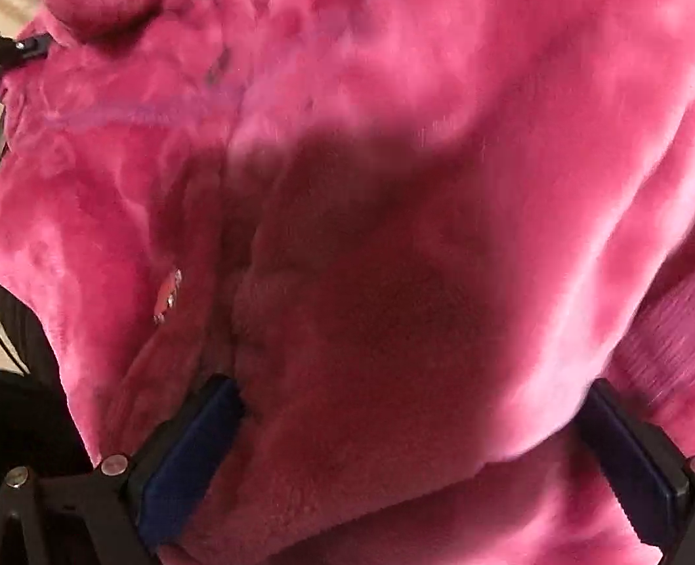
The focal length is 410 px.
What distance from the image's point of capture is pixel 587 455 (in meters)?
0.088

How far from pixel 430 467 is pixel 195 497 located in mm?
57

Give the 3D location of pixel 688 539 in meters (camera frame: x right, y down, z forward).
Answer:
(0.052, 0.044, 0.038)

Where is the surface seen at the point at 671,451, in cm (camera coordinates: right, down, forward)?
(6.7, 3.8, 6.1)

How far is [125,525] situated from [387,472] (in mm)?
51

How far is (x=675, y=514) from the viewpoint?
0.158ft

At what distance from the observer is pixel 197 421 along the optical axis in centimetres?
8.9

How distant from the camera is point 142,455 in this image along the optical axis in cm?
7.5

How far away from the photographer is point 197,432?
0.286ft

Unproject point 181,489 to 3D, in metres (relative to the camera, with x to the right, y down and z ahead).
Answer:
(-0.039, 0.046, 0.077)

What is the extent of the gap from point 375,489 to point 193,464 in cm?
4.3

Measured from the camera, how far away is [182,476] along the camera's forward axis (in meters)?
0.079

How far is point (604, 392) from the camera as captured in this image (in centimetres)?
8.6

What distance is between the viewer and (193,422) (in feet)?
0.289

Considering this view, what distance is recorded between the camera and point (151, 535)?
2.41 inches
